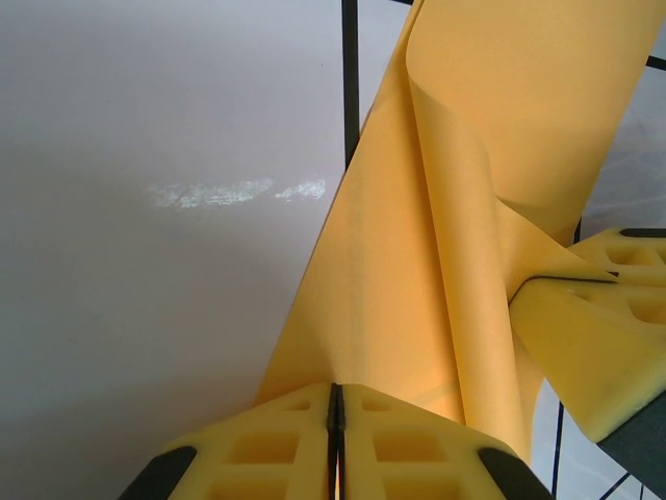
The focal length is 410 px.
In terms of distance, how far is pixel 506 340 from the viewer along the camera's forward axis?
10.5cm

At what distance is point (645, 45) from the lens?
155 millimetres

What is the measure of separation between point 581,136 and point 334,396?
123mm

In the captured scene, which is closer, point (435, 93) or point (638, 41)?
point (435, 93)

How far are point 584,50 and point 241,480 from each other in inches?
6.08

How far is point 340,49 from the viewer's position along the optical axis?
84mm

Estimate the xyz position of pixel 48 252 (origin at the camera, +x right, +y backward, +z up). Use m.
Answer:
(-0.043, -0.061, 0.000)

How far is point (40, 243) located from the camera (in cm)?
6.1

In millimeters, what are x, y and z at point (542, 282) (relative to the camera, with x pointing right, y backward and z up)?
(58, -113, -8)

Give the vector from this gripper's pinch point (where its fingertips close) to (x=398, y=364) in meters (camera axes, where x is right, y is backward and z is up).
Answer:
(0.016, -0.012, 0.006)

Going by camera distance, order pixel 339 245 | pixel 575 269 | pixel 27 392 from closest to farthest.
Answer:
pixel 27 392 < pixel 339 245 < pixel 575 269

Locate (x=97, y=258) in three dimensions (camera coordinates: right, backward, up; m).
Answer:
(-0.037, -0.065, -0.001)

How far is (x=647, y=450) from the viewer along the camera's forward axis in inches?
3.85

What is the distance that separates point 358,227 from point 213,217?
33mm

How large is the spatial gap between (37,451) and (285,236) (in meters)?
0.054

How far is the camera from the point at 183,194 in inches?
2.80

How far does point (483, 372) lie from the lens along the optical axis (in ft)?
0.344

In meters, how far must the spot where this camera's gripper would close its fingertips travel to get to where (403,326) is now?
0.025

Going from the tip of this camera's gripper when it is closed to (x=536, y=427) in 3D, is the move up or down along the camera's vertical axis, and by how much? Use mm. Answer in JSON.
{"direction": "down", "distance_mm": 32}

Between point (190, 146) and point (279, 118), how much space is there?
0.018 m

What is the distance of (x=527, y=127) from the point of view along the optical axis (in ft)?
0.399

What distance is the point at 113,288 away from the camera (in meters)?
0.067

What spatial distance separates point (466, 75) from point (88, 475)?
0.117m

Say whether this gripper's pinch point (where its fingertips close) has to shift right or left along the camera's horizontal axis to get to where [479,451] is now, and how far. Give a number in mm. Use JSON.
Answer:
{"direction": "right", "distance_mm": 21}

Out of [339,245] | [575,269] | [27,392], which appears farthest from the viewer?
[575,269]

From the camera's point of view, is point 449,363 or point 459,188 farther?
point 449,363

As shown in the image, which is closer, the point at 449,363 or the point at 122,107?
the point at 122,107
